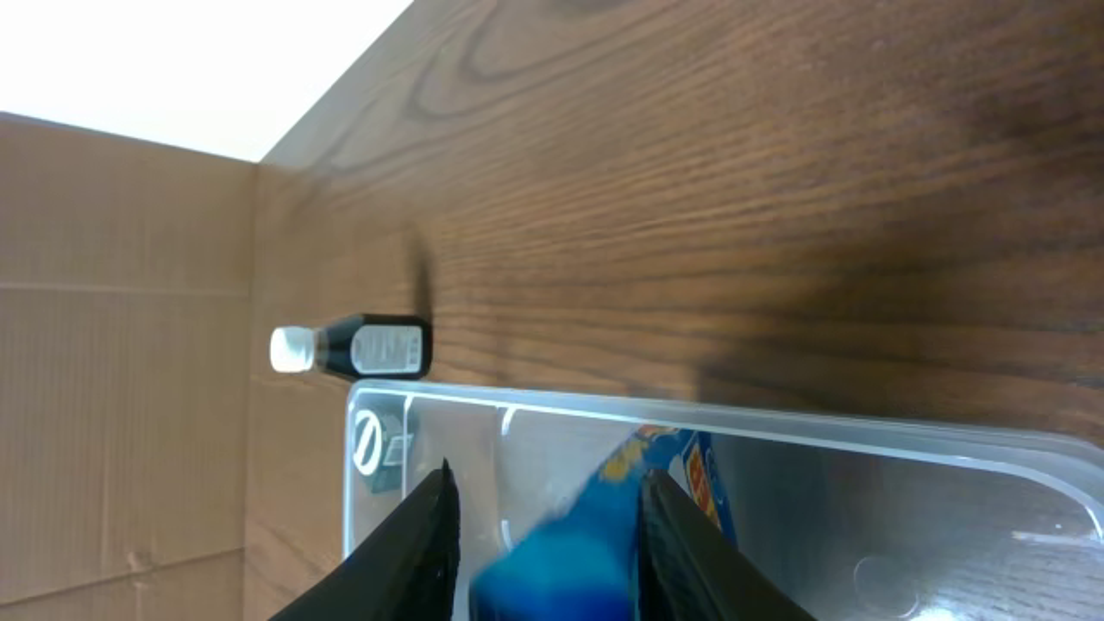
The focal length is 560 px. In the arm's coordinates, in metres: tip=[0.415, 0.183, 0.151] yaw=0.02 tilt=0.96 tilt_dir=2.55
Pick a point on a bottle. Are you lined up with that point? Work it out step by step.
Bottle: at (373, 345)
Going straight down, the gripper lands at: (554, 511)
Error right in the image ≈ -0.317 m
Error up in the image ≈ 0.024 m
Image right, in the arm's axes = (cos(yaw), sin(yaw)) = (cos(0.02), sin(0.02)) = (1.000, 0.020)
Image up, in the arm's axes = (-sin(yaw), cos(yaw)) = (-0.020, 1.000)
Move = error right × image right + error up × image up = -0.317 × (1.000, 0.020) + 0.024 × (-0.020, 1.000) = (-0.317, 0.018) m
Target = tip + move = (0.415, 0.183) + (-0.317, 0.018) = (0.098, 0.201) m
Length of the move = √((-0.317)² + 0.018²) = 0.318 m
Lined up (within 0.02 m)? 0.318 ≥ 0.02, so no
